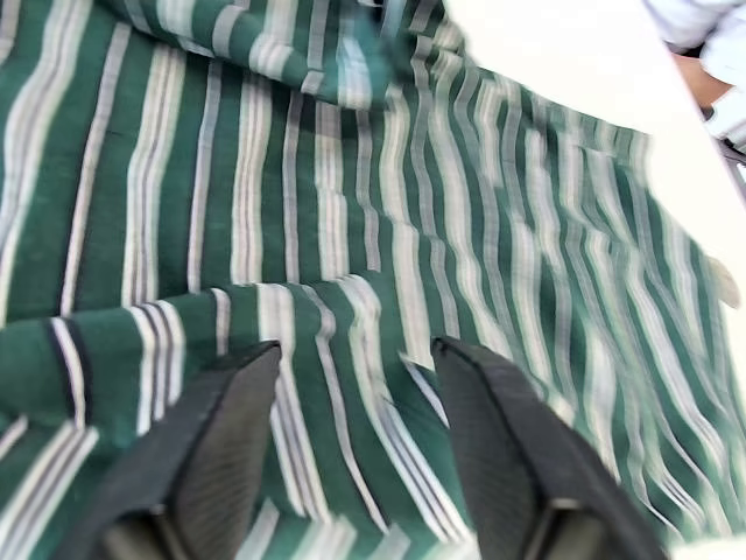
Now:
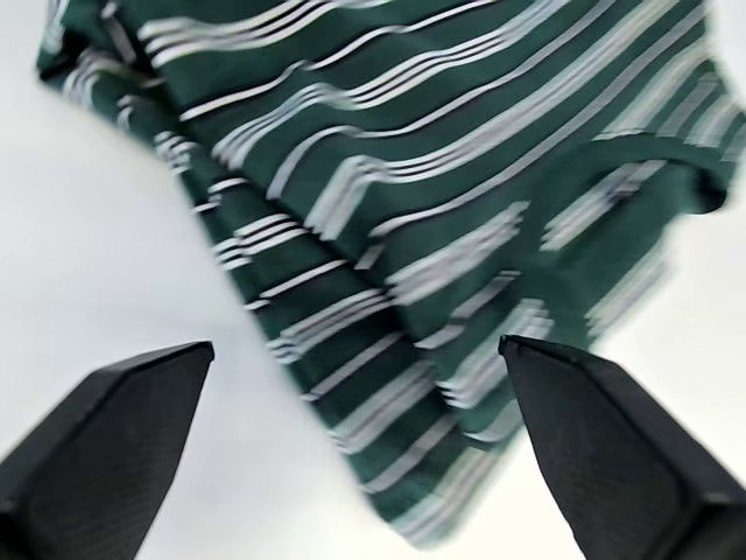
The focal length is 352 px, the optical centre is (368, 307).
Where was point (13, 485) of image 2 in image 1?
on the gripper
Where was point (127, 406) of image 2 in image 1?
on the gripper
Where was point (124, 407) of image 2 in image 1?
on the gripper
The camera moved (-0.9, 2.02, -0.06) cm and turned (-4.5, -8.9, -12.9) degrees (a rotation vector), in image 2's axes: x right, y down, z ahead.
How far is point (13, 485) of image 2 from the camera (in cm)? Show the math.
Match in image 1: it moves with the camera, so can't triangulate
Estimated depth ≈ 4.5 cm
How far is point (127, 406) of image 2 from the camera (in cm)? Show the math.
Match in image 1: it moves with the camera, so can't triangulate
Estimated depth ≈ 6.5 cm
